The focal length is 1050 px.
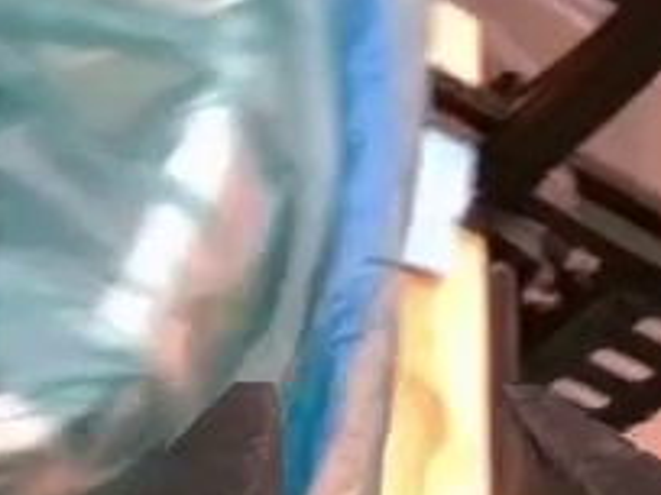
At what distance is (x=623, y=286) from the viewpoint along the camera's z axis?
0.695m

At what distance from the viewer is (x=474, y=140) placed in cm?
63.7

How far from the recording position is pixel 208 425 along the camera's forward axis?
0.092m

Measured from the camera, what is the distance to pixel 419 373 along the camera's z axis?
53.6cm

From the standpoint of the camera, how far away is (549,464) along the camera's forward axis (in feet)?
0.283

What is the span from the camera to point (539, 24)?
7.028 feet

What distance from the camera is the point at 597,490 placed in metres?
0.079
